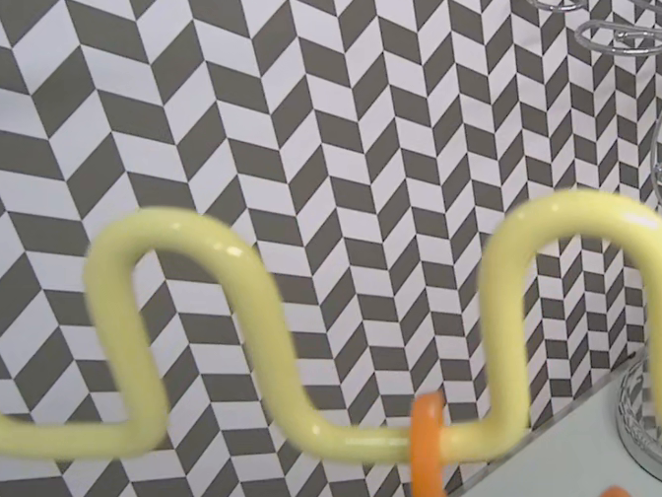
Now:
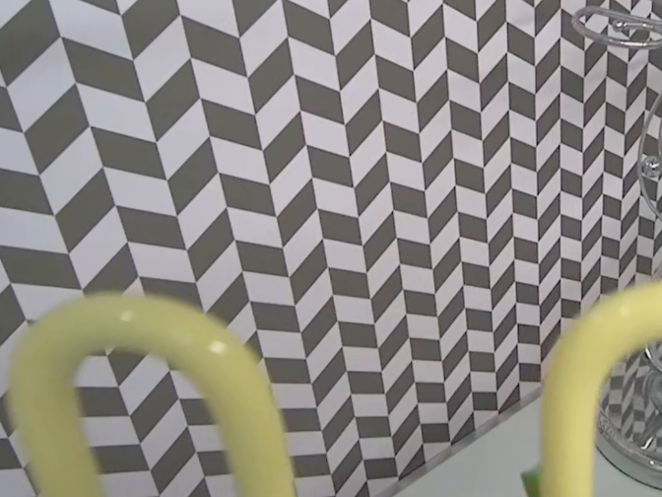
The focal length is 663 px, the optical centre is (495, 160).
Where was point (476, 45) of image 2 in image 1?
[485, 68]
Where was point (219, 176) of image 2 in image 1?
[248, 211]
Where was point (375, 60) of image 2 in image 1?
[390, 90]
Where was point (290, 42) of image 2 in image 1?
[308, 79]
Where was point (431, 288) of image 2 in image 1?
[458, 308]
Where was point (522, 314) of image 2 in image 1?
[549, 329]
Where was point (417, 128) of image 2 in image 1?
[433, 152]
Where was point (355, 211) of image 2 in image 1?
[379, 237]
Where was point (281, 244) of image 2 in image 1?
[310, 273]
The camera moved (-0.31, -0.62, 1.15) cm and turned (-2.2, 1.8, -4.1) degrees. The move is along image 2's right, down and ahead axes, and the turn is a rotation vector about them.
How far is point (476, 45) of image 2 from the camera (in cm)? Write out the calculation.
Match in image 1: (485, 68)
Lens distortion: small, but non-square pixels can throw off triangulation
Depth ≈ 42.2 cm
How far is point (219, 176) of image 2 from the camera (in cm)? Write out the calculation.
Match in image 1: (248, 211)
Lens distortion: small
Without the rotation = (248, 211) rotated by (2.2, -1.8, 4.1) degrees = (222, 167)
Shift in y = 167 - 176 = -9 px, too small to triangulate
Depth ≈ 34.5 cm
